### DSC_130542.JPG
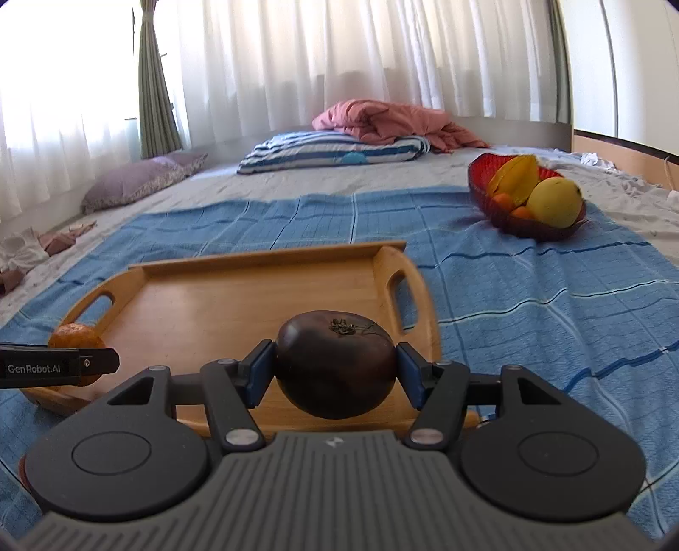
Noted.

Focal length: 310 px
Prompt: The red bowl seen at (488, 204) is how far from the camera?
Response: 42.5 centimetres

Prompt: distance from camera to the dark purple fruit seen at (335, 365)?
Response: 11.6 centimetres

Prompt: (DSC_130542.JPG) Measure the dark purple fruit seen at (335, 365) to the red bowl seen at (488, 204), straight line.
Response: 40.5 centimetres

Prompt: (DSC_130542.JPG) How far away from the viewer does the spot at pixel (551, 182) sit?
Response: 36.3 centimetres

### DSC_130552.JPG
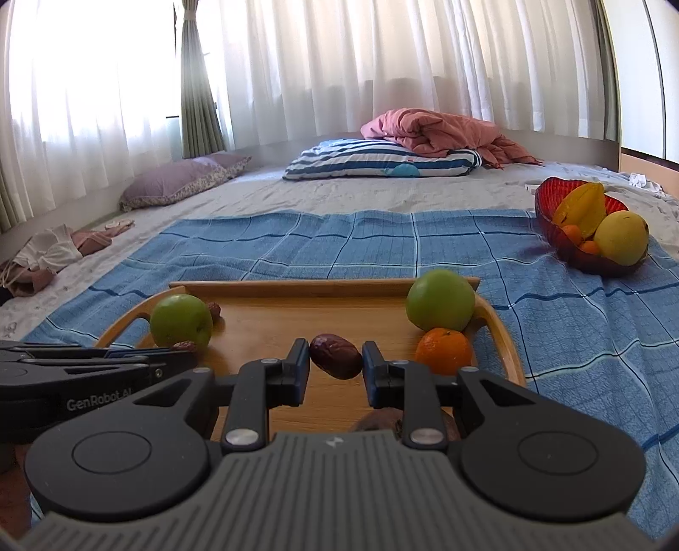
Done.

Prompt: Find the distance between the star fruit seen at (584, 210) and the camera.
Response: 35.7 centimetres

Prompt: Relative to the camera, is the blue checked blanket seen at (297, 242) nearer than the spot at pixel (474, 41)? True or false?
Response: true

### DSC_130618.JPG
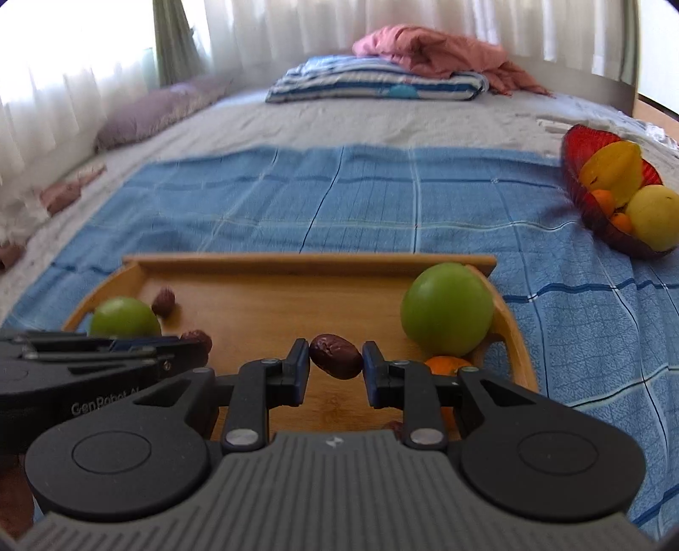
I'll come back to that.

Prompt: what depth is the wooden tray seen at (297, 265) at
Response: 26.6 centimetres

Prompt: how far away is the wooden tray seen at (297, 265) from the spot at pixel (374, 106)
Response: 65.6 centimetres

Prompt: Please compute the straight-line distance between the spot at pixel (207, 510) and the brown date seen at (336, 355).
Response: 9.2 centimetres

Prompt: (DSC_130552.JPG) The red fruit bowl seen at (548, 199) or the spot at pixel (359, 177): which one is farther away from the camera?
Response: the spot at pixel (359, 177)

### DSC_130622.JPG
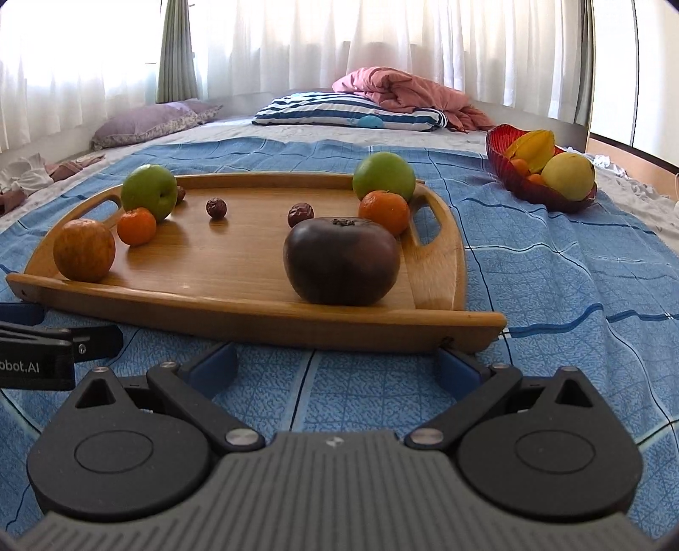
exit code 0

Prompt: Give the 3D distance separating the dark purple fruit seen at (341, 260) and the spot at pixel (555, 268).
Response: 19.6 centimetres

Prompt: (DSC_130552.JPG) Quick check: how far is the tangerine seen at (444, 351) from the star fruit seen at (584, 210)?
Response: 35.9 centimetres

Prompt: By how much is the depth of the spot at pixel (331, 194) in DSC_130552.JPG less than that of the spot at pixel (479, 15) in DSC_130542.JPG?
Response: 26.0 centimetres

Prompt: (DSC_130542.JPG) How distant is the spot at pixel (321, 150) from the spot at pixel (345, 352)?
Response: 104.2 centimetres

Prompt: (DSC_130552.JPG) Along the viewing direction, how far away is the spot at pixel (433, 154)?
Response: 96.8 centimetres

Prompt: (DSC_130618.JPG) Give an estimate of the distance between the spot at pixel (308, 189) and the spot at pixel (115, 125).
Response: 111.0 centimetres

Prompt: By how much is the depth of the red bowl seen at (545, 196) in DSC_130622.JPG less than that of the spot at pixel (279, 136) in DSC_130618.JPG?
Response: 25.5 centimetres

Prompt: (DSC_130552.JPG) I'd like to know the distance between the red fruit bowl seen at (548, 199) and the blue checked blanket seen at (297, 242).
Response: 41.2 centimetres

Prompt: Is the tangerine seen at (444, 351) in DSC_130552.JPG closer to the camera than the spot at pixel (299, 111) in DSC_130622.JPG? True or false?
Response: true

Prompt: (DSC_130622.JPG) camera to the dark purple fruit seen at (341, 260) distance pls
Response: 14.9 centimetres

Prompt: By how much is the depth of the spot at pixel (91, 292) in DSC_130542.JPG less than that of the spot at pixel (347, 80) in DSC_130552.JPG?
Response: 109.8 centimetres

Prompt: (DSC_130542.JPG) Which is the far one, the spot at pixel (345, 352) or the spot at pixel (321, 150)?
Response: the spot at pixel (321, 150)

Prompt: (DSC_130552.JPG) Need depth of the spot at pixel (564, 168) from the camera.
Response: 104.2 centimetres

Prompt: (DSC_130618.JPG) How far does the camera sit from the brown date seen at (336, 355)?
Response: 12.5 centimetres

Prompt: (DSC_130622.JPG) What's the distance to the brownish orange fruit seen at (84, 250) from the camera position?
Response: 16.6 centimetres

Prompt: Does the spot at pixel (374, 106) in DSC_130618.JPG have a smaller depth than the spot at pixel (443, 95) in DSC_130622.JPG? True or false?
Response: true

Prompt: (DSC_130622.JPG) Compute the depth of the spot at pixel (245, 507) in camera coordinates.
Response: 3.8 centimetres

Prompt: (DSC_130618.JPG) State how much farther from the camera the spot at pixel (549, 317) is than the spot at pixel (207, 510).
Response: 16.9 centimetres

